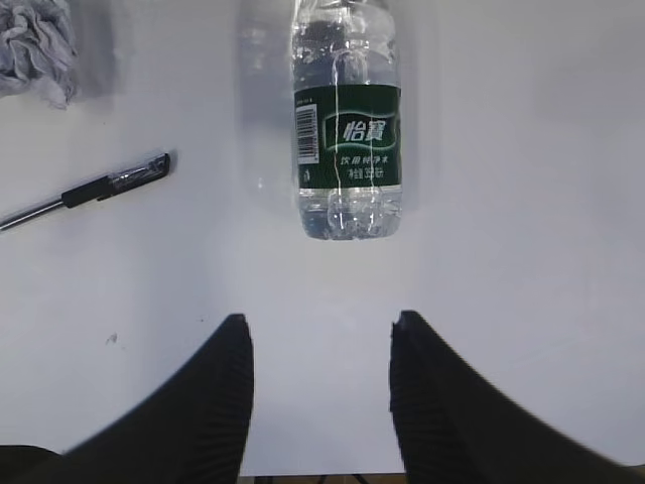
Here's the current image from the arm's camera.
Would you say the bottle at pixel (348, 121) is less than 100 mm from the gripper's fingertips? No
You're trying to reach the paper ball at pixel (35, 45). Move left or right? left
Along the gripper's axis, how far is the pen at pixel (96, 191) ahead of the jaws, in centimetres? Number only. 18.9
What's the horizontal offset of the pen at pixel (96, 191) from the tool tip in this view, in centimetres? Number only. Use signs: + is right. -13.4
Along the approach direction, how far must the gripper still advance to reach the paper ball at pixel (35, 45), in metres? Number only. 0.189
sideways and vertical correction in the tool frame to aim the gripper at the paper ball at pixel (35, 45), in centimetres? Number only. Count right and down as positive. -15.0, -4.9
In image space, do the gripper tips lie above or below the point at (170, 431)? Above
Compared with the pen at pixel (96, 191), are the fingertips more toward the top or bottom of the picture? Bottom
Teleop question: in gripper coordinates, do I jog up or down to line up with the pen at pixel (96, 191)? down
